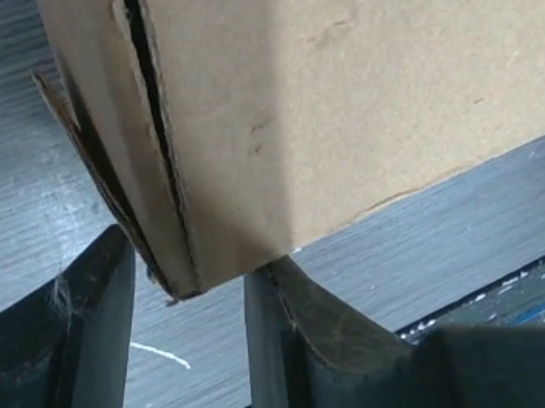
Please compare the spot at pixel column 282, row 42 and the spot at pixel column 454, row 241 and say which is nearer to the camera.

spot at pixel column 282, row 42

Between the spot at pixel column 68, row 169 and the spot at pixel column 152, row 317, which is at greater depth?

spot at pixel column 152, row 317

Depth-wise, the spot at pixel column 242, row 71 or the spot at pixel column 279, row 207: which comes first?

spot at pixel column 242, row 71

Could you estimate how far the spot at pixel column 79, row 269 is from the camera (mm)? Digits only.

108

